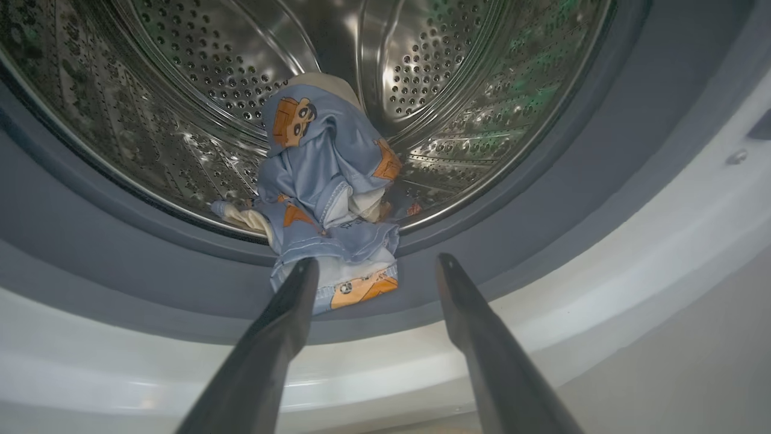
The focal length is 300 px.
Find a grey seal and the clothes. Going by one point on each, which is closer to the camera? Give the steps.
Grey seal: pixel (542, 204), depth ≈ 18.0 cm
Clothes: pixel (325, 181), depth ≈ 23.2 cm
Depths: 18.0 < 23.2
Closer to the camera: grey seal
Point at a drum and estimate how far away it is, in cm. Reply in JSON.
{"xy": [458, 73], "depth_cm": 45.6}
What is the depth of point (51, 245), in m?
0.13
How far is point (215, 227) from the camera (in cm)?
22.4
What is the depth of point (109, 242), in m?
0.16
